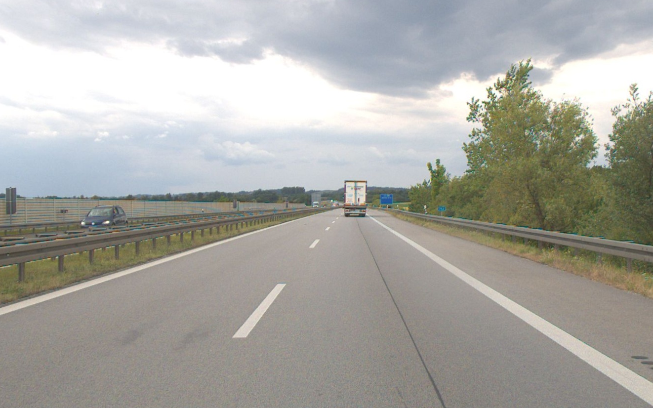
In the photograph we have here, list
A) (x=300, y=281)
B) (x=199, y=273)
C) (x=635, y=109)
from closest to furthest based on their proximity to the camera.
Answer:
(x=300, y=281) < (x=199, y=273) < (x=635, y=109)

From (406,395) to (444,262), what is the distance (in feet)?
46.3

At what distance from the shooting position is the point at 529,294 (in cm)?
1329

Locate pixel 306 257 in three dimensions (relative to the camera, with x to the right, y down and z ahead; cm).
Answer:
(-54, 139, 2192)

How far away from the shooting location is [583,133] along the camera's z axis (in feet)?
123

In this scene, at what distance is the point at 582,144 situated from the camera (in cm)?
3762

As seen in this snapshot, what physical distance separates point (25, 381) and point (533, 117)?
3331cm

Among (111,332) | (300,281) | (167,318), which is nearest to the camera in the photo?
(111,332)

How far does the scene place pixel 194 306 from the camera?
1167 cm

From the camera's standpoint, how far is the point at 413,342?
8.73 metres

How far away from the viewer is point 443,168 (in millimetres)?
74616

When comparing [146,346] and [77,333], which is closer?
[146,346]

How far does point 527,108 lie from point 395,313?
29.3m

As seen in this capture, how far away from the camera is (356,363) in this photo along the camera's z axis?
7500mm

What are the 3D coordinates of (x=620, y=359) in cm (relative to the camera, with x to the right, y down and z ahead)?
(287, 145, 767)

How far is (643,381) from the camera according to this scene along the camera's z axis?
676 centimetres

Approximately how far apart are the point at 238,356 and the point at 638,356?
3.98 meters

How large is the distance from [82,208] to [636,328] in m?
57.4

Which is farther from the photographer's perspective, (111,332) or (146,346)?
(111,332)

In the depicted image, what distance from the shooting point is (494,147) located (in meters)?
38.5

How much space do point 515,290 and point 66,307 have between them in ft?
24.2

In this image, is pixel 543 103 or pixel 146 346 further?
pixel 543 103

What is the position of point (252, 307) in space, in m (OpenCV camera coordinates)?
(-1.07, 1.43, 11.56)
